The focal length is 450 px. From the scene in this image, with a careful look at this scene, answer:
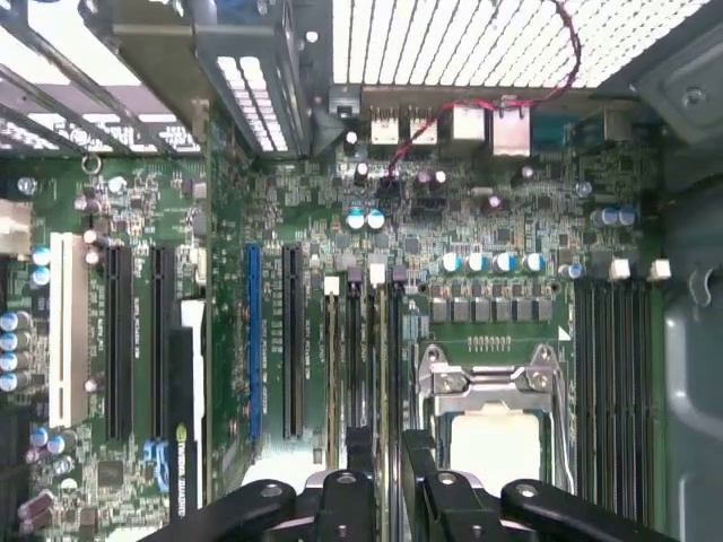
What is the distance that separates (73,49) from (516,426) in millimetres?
223

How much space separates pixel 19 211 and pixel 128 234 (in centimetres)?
4.6

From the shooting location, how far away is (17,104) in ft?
0.506

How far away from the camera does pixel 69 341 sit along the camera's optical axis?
0.196 m

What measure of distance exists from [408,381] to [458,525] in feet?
0.420

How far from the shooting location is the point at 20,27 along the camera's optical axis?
0.110 metres

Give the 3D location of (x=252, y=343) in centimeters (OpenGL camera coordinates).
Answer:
(-5.0, -3.1, -20.9)

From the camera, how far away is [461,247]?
0.221 metres

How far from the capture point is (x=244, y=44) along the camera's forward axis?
114 millimetres

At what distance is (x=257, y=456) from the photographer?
21.3 centimetres

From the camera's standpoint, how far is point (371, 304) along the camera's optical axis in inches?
8.47

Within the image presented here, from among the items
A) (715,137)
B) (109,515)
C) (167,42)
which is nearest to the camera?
(167,42)

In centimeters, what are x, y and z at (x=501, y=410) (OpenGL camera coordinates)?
(6.8, -6.4, -21.3)

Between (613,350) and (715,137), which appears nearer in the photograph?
(715,137)

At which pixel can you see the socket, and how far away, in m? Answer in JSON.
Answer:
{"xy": [491, 430], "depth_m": 0.212}

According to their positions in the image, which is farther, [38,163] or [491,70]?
[38,163]

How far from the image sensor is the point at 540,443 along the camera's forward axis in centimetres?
21.5

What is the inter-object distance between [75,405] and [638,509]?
0.893ft
